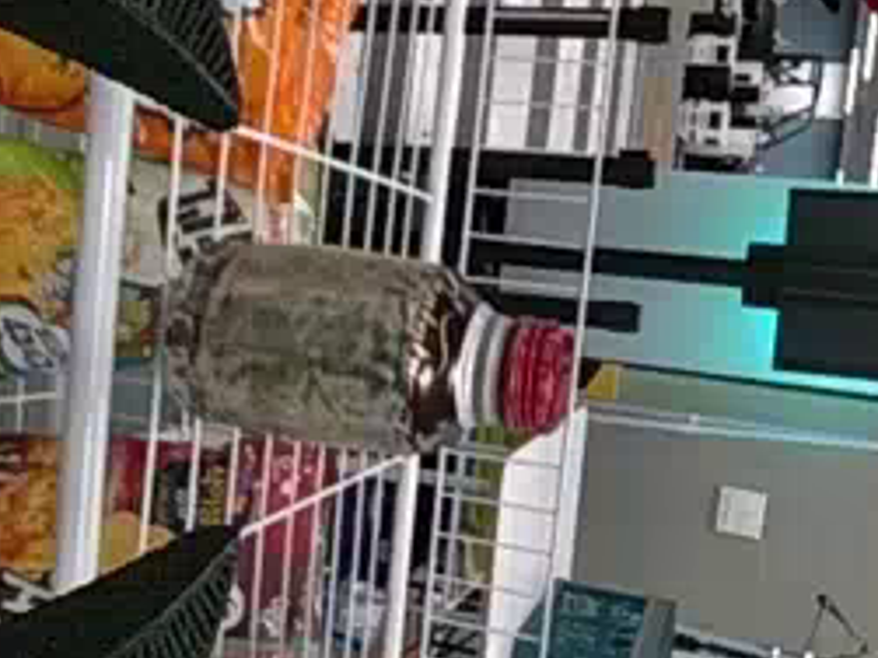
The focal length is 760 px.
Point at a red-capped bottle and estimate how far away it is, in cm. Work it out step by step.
Position in the image: (365, 348)
Opposite edges: (166, 318), (577, 387)
Span in the image = √((577 − 166)² + (387 − 318)²) = 417 px
True span ≈ 13.1 cm
Depth = focal length × true span / span in the image = 760 × 13.1 / 417 = 23.9 cm
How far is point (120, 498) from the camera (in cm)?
44.1
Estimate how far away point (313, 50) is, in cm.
46.0
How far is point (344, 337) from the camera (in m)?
0.227
